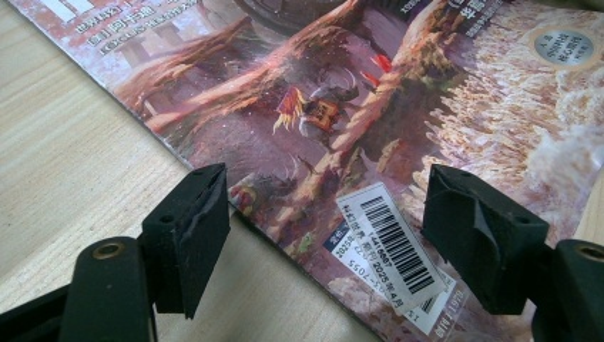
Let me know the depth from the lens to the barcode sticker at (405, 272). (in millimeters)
100 mm
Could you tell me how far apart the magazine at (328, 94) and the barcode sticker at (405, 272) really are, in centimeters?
7.4 cm
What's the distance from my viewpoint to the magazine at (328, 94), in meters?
0.129 m
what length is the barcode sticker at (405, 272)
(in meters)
0.041 m
